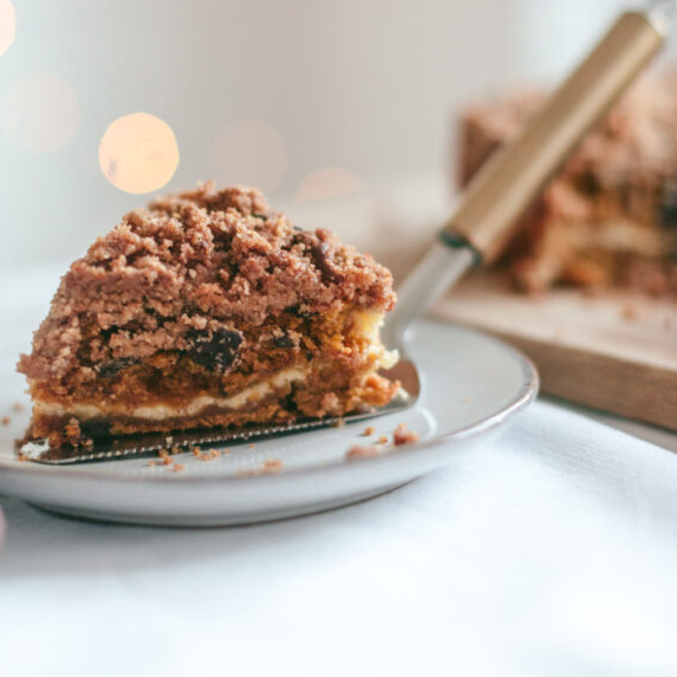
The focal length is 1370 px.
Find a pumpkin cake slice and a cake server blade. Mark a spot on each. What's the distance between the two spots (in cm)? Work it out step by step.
Pumpkin cake slice: pixel (207, 326), depth ≈ 42.2 cm
Cake server blade: pixel (219, 435), depth ≈ 42.0 cm
Offset in the image plane ≈ 3.3 cm
Depth offset = 42.2 - 42.0 = 0.2 cm
Total distance = sqrt(offset in the image plane^2 + depth offset^2) = sqrt(3.3^2 + 0.2^2) = 3.3 cm
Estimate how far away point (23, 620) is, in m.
0.347
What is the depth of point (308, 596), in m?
0.353
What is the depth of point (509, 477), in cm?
40.7
